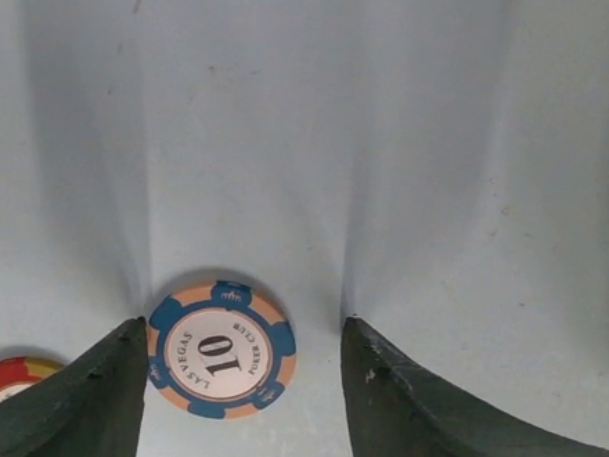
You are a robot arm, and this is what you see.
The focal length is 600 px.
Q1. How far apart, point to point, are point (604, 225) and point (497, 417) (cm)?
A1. 7.5

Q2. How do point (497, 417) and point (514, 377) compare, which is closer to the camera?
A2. point (497, 417)

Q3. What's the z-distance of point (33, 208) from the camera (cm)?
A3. 13.9

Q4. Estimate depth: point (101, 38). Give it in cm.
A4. 12.8

